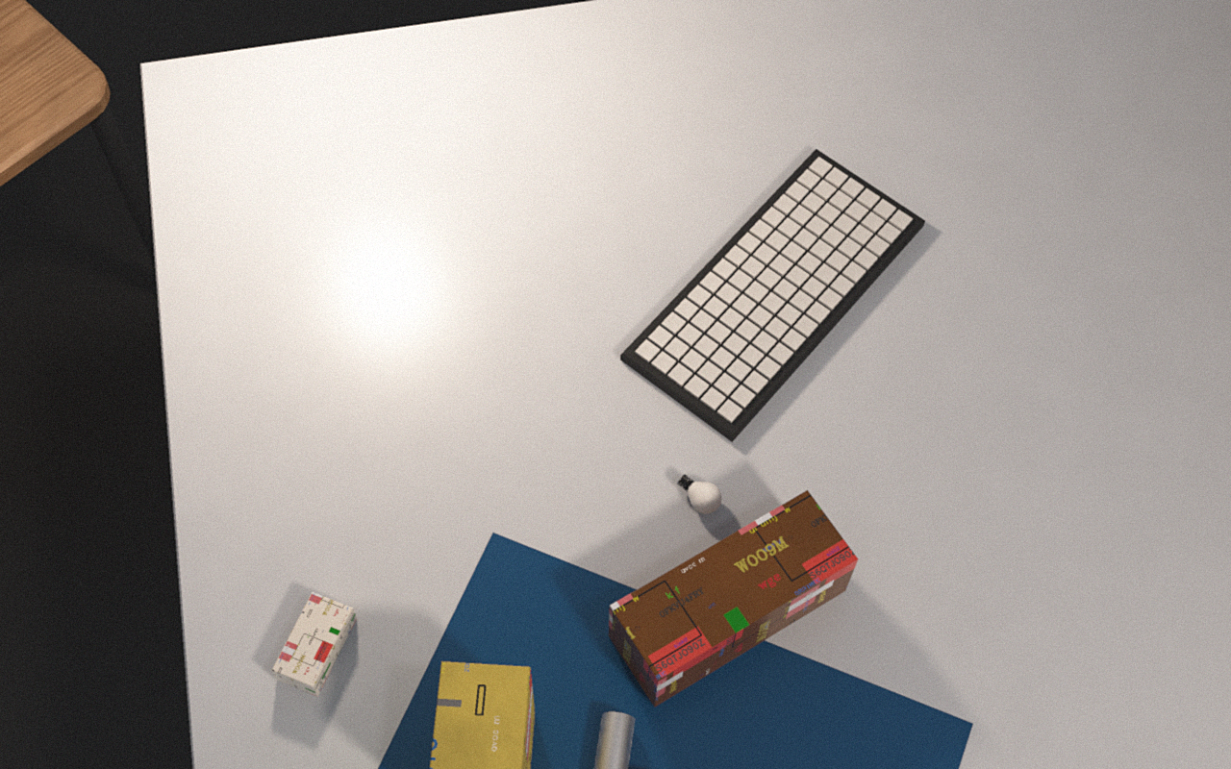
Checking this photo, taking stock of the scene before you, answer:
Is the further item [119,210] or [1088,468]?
[119,210]

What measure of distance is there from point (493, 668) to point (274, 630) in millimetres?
242

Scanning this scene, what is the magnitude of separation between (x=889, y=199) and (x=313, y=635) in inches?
26.74

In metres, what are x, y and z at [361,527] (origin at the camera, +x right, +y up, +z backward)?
(-0.221, -0.124, -1.418)

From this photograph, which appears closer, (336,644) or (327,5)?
(336,644)

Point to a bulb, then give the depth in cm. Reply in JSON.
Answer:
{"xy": [701, 494], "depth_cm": 140.8}

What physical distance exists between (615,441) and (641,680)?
228 millimetres

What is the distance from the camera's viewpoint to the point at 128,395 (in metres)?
2.22

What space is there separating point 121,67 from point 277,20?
0.24m

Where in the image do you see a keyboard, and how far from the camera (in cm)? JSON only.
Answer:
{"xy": [772, 294], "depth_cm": 151.3}

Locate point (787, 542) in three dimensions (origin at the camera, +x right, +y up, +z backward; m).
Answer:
(0.141, -0.130, -1.335)

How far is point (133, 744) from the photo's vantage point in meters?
2.00

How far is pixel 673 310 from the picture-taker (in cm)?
150.8

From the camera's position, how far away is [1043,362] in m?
1.50

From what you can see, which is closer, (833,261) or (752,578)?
(752,578)

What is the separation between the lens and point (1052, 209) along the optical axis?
1583 mm

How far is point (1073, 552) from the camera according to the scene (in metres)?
1.42

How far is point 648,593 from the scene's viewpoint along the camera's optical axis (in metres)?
1.31

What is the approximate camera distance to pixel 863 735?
4.394ft
